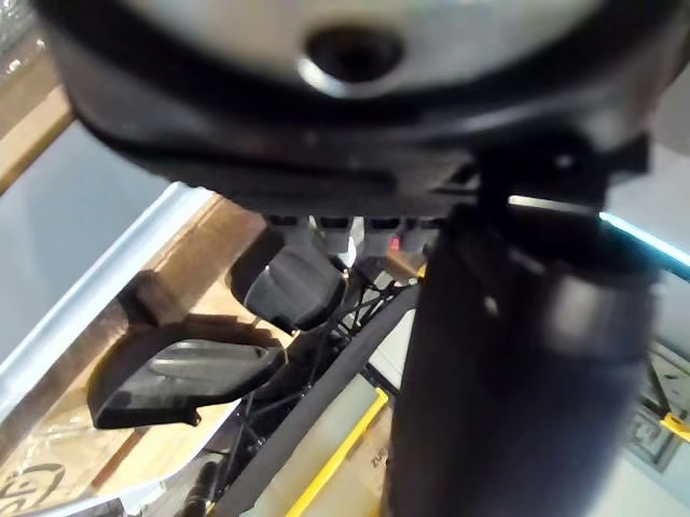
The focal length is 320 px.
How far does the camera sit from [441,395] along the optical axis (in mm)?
58

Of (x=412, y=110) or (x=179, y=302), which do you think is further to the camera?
(x=179, y=302)

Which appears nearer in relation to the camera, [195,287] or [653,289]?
[653,289]

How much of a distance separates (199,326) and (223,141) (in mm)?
394

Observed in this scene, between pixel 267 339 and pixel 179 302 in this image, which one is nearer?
pixel 179 302

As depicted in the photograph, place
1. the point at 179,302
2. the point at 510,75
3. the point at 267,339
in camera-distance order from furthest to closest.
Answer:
the point at 267,339, the point at 179,302, the point at 510,75

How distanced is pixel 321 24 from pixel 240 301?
0.423 m

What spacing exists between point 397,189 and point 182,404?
1.626 feet

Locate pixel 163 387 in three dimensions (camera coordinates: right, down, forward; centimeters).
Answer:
(-24.0, 13.6, 39.4)

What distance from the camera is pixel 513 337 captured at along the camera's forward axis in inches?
1.85

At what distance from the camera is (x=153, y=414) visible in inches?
15.90

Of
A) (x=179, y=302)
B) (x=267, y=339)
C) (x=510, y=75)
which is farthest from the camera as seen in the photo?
(x=267, y=339)

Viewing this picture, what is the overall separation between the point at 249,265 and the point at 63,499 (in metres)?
0.380

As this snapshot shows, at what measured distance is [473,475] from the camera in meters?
0.054

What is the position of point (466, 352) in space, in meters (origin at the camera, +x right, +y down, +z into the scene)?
(0.018, 0.013, 0.053)

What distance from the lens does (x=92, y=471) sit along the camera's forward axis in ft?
1.356

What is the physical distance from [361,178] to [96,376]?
42.7 cm

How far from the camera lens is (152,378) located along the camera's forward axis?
372 millimetres

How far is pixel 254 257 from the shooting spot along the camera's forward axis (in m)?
0.396

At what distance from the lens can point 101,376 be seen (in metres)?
0.345

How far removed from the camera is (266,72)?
0.043 m

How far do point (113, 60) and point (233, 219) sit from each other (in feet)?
1.210

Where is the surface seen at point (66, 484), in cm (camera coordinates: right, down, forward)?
(-36.5, 25.9, 39.1)
